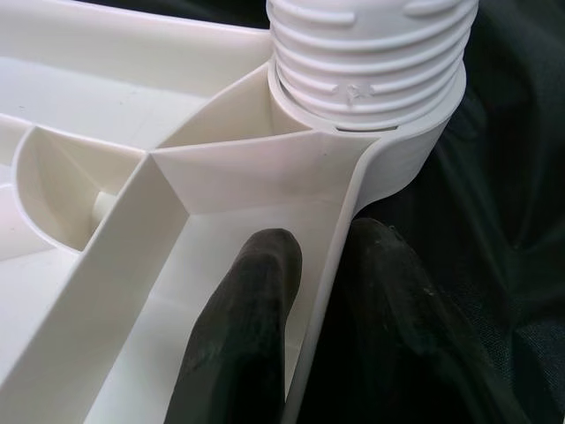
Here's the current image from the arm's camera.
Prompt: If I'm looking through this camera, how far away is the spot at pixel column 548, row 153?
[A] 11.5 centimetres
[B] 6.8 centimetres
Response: A

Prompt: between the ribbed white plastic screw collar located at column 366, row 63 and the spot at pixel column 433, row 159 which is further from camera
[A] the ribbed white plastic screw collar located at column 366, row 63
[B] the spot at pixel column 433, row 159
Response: B

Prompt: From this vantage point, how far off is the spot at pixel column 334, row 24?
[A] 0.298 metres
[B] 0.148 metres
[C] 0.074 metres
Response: C

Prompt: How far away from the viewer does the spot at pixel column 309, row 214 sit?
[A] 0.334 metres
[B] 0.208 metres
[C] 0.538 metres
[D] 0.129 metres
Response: D

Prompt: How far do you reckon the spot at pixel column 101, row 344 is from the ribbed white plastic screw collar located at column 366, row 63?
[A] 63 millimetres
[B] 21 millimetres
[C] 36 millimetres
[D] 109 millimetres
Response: D

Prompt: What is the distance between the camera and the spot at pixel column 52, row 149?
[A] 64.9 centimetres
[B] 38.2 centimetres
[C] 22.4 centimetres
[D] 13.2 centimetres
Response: D

